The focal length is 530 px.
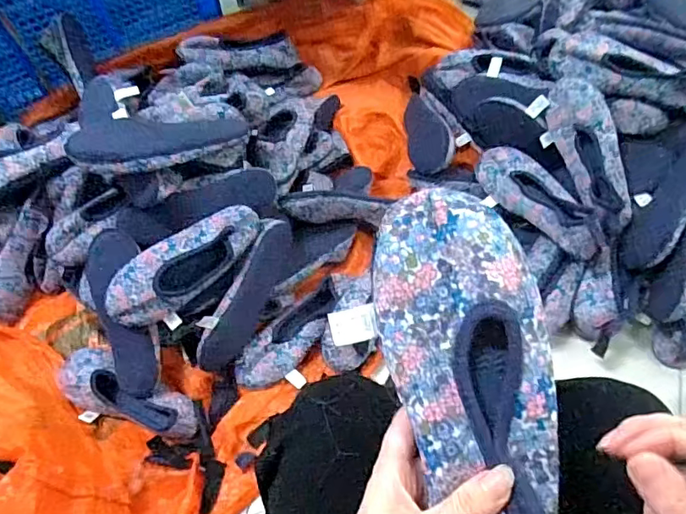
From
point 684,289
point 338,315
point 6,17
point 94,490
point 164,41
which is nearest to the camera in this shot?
point 338,315

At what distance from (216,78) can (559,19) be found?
2.279 feet

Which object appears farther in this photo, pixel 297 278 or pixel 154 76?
pixel 154 76

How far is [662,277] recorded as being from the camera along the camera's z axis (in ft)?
2.763

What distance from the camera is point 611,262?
871mm

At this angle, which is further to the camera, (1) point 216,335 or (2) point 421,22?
(2) point 421,22

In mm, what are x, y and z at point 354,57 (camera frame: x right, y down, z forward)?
(27, -457, 1218)

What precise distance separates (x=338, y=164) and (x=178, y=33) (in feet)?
1.572

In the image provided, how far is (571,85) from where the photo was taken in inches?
35.45

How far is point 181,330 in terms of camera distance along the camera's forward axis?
87.6cm

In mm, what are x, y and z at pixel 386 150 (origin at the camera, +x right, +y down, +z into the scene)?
(94, -228, 1134)

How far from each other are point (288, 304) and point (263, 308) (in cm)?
4.6

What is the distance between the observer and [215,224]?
31.85 inches

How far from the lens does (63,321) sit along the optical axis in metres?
0.937

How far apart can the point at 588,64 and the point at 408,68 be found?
42.4cm

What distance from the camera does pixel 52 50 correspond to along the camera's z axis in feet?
3.367

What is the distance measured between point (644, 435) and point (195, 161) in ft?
2.326

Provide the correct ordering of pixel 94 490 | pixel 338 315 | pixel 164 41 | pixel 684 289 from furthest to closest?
pixel 164 41
pixel 684 289
pixel 94 490
pixel 338 315

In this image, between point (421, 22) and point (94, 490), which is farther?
point (421, 22)

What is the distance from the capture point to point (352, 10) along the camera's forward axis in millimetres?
1214

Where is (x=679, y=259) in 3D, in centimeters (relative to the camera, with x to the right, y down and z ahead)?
(52.0, 0.3, 82.2)

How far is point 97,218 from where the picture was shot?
0.862 metres

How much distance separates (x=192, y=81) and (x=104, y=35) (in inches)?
8.30
